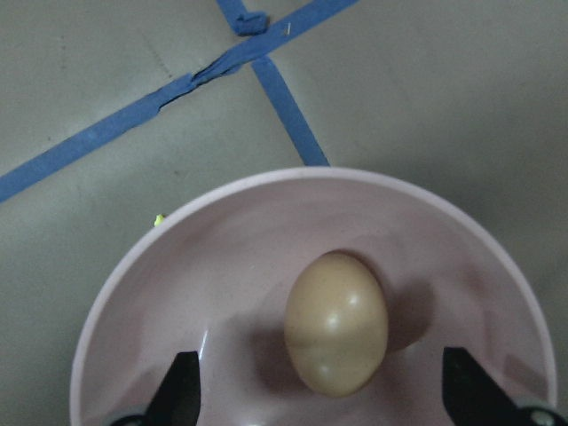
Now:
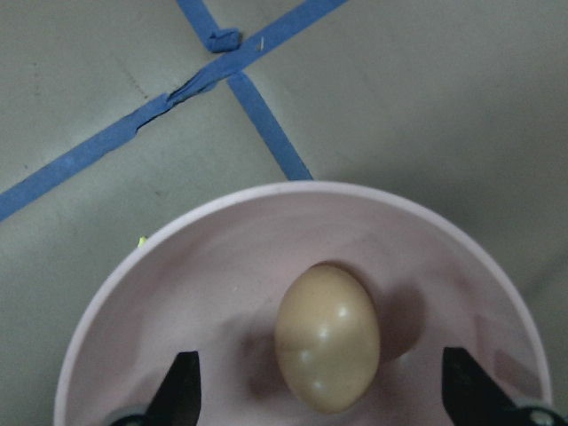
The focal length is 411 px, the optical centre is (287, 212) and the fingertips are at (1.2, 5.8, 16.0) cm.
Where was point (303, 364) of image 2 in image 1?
[312, 349]
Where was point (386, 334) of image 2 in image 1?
[394, 324]
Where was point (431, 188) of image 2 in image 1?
[449, 182]
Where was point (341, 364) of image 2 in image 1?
[349, 349]
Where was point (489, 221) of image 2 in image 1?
[504, 217]
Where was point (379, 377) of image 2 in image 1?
[385, 366]
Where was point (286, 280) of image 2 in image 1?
[298, 265]
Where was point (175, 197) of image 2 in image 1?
[193, 177]
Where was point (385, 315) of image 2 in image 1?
[394, 306]
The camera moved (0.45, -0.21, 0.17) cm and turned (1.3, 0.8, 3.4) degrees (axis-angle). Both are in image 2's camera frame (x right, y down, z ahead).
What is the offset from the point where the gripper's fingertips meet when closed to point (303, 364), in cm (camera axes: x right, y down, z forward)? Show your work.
Same point in image 1: (312, 349)
Lens distortion: small
Without the rotation = (312, 349) rotated by (-1.3, -0.8, -3.4) degrees = (315, 358)
Disparity in x = 315 − 303 = 12 px
Pixels from centre = 315 − 287 = 28 px
Depth = (focal length × move right − pixels from centre × move ahead) ÷ disparity = (411 × 0.45 − 28 × 0.17) ÷ 12 = (184.95 − 4.76) ÷ 12 = 180.19 ÷ 12 = 15.0 cm
Right of the camera = (x − centre x) × depth ÷ focal length = (303 − 287) × 15.0 ÷ 411 = 0.6 cm
Down from the camera = (y − centre y) × depth ÷ focal length = (364 − 212) × 15.0 ÷ 411 = 5.5 cm
Offset = (right, down, depth) − fingertips = (0.6, 5.5, 15.0) − (1.2, 5.8, 16.0) = (-0.6, -0.3, -1.0) cm
Between the fingers? yes
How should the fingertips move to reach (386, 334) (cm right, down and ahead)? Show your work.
Same point in image 1: (394, 324)
Lens distortion: small
Without the rotation = (394, 324) rotated by (-1.3, -0.8, -3.4) degrees = (395, 327)
Disparity in x = 395 − 386 = 9 px, too small to triangulate
Estimated depth ≈ 18.1 cm
Right of the camera = (x − centre x) × depth ÷ focal length = (386 − 287) × 18.1 ÷ 411 = 4.4 cm
Down from the camera = (y − centre y) × depth ÷ focal length = (334 − 212) × 18.1 ÷ 411 = 5.4 cm
Offset = (right, down, depth) − fingertips = (4.4, 5.4, 18.1) − (1.2, 5.8, 16.0) = (3.2, -0.4, 2.1) cm
Between the fingers? no
